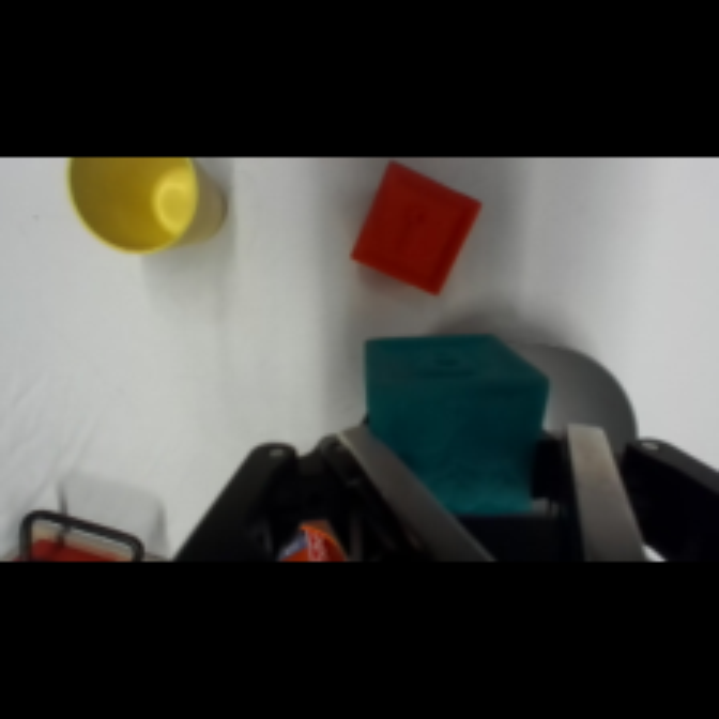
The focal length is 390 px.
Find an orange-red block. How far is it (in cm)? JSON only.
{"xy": [415, 226], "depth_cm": 21.0}
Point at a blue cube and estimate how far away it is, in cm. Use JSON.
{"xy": [454, 422], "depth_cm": 11.5}
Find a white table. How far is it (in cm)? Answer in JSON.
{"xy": [242, 354], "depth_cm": 33.5}
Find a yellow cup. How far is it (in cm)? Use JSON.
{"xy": [136, 200], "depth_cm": 28.9}
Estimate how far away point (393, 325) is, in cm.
32.9
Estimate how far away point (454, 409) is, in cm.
11.4
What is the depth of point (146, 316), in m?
0.328
